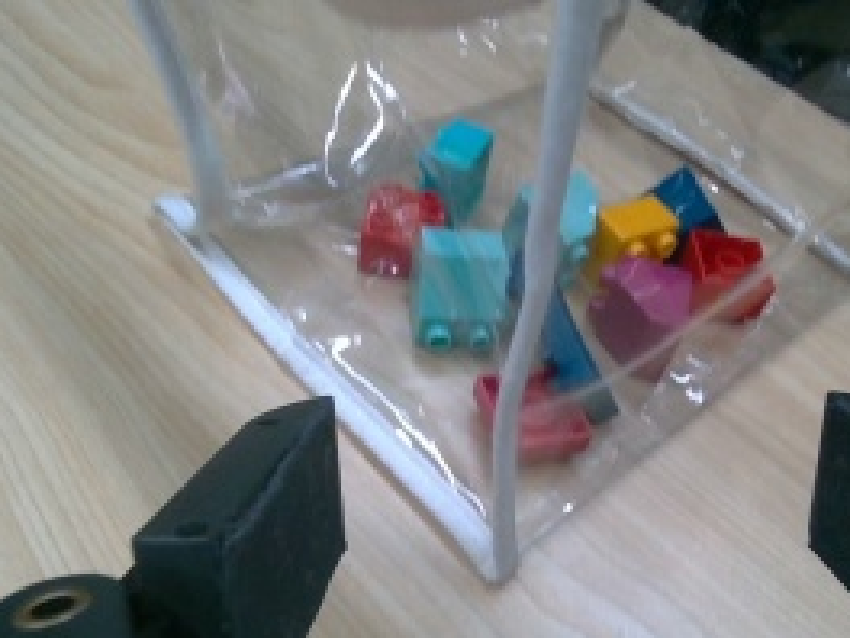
the magenta block at (642, 301) depth (inches): 10
